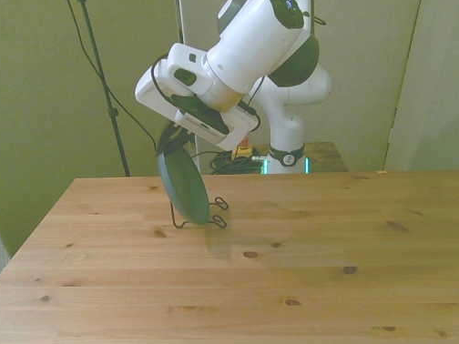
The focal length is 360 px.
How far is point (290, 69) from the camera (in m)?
0.589
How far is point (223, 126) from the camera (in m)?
0.619
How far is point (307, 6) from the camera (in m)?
0.656
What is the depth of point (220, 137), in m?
0.639
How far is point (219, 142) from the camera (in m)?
0.647
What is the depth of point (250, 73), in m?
0.521
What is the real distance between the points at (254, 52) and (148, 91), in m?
0.179
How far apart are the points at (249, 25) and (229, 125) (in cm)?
17.8
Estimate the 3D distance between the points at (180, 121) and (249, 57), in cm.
17.6
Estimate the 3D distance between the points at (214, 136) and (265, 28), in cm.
21.2
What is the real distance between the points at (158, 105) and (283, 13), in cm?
23.7
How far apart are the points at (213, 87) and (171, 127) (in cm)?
12.7
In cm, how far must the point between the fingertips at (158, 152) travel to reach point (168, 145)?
3.6
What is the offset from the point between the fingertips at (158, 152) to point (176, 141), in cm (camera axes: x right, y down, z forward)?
3.9, -1.5, -3.4
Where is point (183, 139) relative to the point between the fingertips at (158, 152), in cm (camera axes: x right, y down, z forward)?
5.2, -1.8, -3.7
